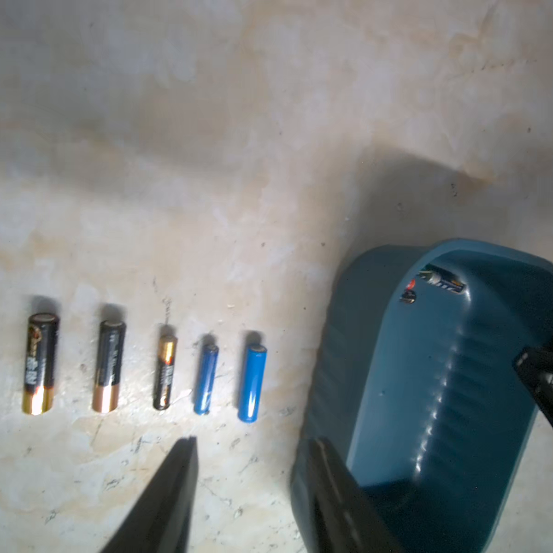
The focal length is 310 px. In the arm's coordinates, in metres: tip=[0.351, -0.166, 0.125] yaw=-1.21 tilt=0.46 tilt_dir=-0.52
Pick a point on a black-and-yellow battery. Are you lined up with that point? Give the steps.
Black-and-yellow battery: pixel (168, 340)
Going straight down, the gripper lands at: (199, 330)
Offset right in the image ≈ -0.020 m
Offset up in the image ≈ -0.001 m
Image right, in the arm's axes = (cos(yaw), sin(yaw)) = (cos(-1.21), sin(-1.21)) = (0.353, -0.936)
Image up, in the arm's axes = (-sin(yaw), cos(yaw)) = (0.936, 0.353)
Move = offset right × image right + offset up × image up = -0.020 × (0.353, -0.936) + (-0.001) × (0.936, 0.353) = (-0.008, 0.018) m
New position = tip + move = (0.351, -0.166) + (-0.008, 0.018) = (0.343, -0.148) m
Length of the move = √((-0.008)² + 0.018²) = 0.01970 m
Lined up (within 0.02 m)? 0.01970 < 0.02, so yes
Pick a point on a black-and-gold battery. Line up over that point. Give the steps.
Black-and-gold battery: pixel (42, 337)
Going straight down, the gripper lands at: (199, 330)
Offset right in the image ≈ -0.081 m
Offset up in the image ≈ 0.010 m (measured in the arm's xy plane; from this camera angle, the point appears below the landing spot)
Image right, in the arm's axes = (cos(yaw), sin(yaw)) = (cos(-1.21), sin(-1.21)) = (0.353, -0.936)
Image up, in the arm's axes = (-sin(yaw), cos(yaw)) = (0.936, 0.353)
Move = offset right × image right + offset up × image up = -0.081 × (0.353, -0.936) + 0.010 × (0.936, 0.353) = (-0.019, 0.079) m
New position = tip + move = (0.351, -0.166) + (-0.019, 0.079) = (0.332, -0.087) m
Length of the move = √((-0.019)² + 0.079²) = 0.081 m
Lined up before moving (within 0.02 m)? 0.081 ≥ 0.02, so no
